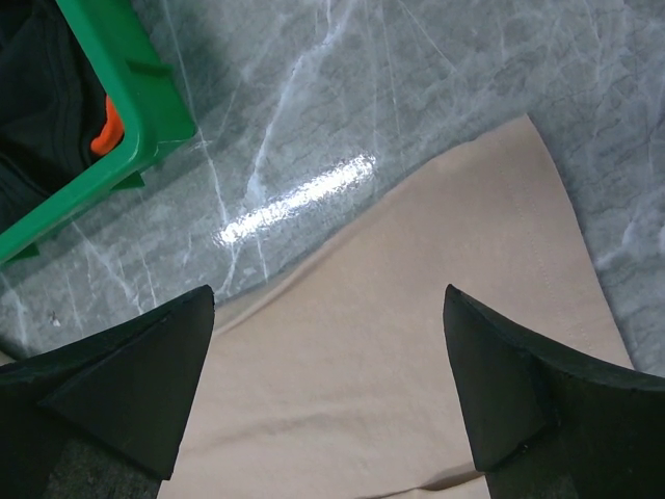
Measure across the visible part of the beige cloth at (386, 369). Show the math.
Physical size ≈ 16.8 cm
Opposite edges: (309, 259), (461, 474)
Size in pixels = √((461 - 309)² + (474 - 259)²) = 263 px
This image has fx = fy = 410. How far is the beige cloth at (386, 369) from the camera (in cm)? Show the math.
Depth = focal length × physical size / size in pixels = 410 × 16.8 / 263 = 26.2 cm
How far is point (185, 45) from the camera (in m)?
0.242
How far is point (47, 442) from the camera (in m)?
0.066
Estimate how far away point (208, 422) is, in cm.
31.6
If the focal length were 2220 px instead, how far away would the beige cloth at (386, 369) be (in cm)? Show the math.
Depth = focal length × physical size / size in pixels = 2220 × 16.8 / 263 = 141.8 cm
